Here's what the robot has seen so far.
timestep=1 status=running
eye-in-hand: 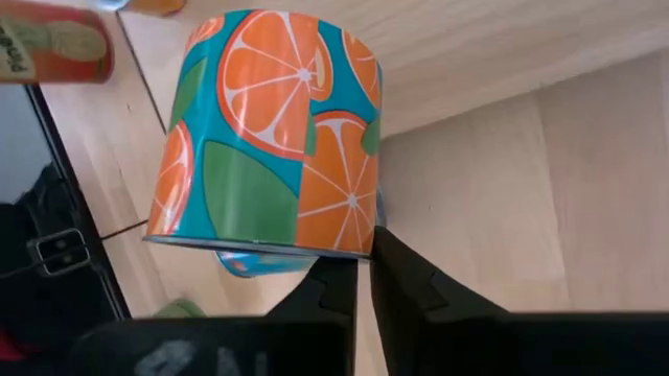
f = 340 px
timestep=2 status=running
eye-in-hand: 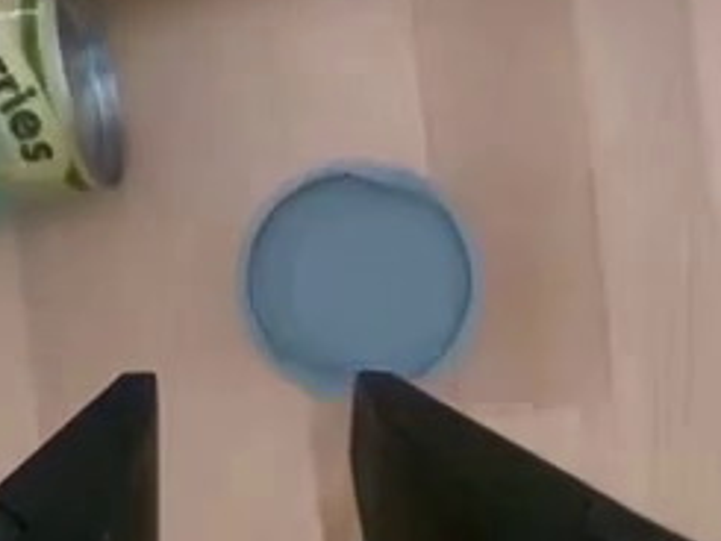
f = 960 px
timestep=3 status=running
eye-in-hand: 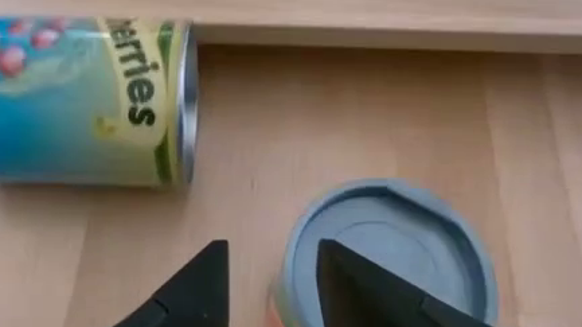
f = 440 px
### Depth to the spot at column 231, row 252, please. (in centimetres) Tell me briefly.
The spot at column 231, row 252 sits about 18.8 centimetres away.

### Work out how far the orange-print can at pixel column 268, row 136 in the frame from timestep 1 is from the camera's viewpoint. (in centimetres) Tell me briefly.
I'd say 7.4 centimetres.

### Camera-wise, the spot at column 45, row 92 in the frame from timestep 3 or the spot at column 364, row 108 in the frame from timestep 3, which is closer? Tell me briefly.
The spot at column 45, row 92 in the frame from timestep 3 is nearer the lens.

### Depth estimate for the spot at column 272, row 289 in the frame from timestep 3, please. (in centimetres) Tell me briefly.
Roughly 18.3 centimetres from the viewpoint.

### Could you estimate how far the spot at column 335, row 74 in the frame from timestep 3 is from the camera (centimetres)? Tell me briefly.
Approximately 23.9 centimetres.

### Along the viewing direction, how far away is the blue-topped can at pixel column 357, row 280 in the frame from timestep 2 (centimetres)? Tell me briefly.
Approximately 26.5 centimetres.

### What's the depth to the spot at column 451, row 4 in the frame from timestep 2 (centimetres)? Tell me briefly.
31.4 centimetres or so.

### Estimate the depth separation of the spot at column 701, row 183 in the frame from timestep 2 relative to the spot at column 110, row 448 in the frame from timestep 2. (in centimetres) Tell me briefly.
The spot at column 701, row 183 in the frame from timestep 2 sits 23.2 centimetres further back.

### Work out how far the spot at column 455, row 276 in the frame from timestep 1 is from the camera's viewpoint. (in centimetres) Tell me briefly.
It's about 22.0 centimetres away.

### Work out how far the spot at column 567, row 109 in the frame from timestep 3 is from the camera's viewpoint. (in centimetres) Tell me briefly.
I'd say 24.7 centimetres.

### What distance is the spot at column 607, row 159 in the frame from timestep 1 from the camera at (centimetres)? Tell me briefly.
16.7 centimetres.

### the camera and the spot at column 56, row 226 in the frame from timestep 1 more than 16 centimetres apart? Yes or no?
yes

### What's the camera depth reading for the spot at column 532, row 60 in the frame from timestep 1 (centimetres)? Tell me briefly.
13.4 centimetres or so.

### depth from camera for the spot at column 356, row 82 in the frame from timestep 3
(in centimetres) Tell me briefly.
Looks like 23.9 centimetres.

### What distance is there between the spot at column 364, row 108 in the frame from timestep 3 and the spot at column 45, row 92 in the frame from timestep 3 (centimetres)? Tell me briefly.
I get 15.0 centimetres.

